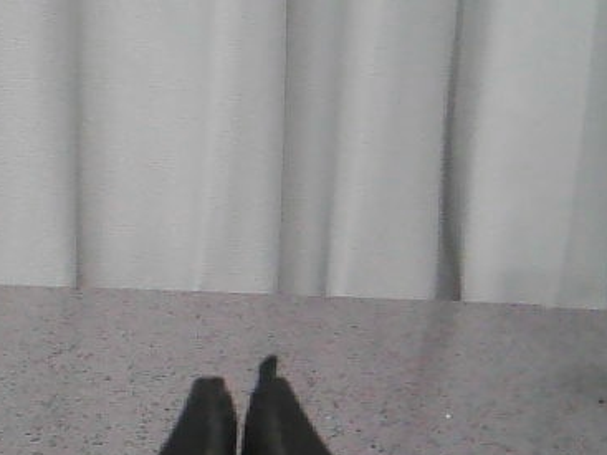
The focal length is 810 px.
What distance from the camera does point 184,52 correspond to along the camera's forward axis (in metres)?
0.604

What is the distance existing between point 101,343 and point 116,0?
253 millimetres

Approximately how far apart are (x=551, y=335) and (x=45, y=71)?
420mm

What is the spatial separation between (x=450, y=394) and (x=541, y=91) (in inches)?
10.36

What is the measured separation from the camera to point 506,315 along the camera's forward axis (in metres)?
0.661

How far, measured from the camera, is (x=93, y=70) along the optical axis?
0.605 meters

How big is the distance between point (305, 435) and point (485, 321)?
1.864 feet

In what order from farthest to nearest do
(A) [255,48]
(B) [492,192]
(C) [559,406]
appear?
(B) [492,192] → (A) [255,48] → (C) [559,406]

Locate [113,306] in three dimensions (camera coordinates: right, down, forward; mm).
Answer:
(-137, 57, 583)

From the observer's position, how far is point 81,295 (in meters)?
0.601

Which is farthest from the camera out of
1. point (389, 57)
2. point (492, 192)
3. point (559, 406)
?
point (492, 192)

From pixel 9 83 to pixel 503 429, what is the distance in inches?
15.67

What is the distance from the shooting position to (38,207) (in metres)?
0.595

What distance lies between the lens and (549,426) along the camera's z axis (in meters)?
0.484

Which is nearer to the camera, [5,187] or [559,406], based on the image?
[559,406]

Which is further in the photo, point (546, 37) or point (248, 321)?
point (546, 37)

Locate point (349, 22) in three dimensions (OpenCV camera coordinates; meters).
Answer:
(0.035, -0.156, 0.619)

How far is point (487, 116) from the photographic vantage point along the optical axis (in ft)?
2.142

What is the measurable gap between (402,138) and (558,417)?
247 mm

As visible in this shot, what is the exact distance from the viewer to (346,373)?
521mm

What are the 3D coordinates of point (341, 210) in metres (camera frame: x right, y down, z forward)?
(0.030, -0.013, 0.651)

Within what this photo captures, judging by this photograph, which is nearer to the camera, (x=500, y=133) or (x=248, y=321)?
(x=248, y=321)

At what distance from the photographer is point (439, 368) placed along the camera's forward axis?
54.5 cm
